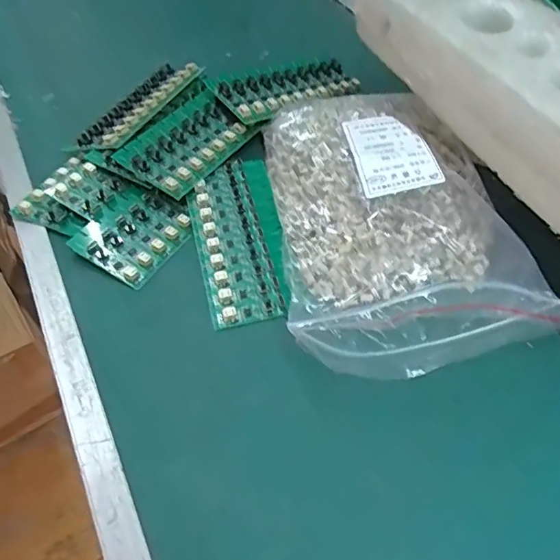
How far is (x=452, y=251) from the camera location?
0.35 meters

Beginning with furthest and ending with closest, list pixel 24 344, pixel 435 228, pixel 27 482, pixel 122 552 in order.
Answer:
pixel 27 482 → pixel 24 344 → pixel 435 228 → pixel 122 552

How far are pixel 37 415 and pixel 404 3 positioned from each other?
3.324 feet

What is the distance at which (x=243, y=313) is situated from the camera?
0.33m

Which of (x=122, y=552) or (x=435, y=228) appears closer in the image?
(x=122, y=552)

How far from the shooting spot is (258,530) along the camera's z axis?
26.2cm

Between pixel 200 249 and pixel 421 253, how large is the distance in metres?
0.15

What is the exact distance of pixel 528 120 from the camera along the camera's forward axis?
26.3 cm

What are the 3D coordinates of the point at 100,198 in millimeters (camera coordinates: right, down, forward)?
(-130, -59, 379)

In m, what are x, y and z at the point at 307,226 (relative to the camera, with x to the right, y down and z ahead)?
(0.019, -0.036, 0.356)

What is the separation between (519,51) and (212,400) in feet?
0.84

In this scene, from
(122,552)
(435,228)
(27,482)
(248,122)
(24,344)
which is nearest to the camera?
(122,552)

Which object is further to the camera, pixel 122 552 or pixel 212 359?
pixel 212 359

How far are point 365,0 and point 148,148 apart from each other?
0.606 ft

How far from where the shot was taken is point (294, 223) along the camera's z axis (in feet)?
1.17

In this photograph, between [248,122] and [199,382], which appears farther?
[248,122]

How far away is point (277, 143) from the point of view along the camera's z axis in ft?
1.32

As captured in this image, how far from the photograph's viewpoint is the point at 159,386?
0.986 ft

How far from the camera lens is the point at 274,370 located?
301 mm

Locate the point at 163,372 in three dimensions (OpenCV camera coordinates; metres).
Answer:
(-0.068, 0.055, 0.307)

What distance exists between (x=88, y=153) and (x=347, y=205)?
20.8cm

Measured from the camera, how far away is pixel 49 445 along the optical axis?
1.08 m

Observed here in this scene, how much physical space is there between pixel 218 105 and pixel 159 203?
0.11 metres
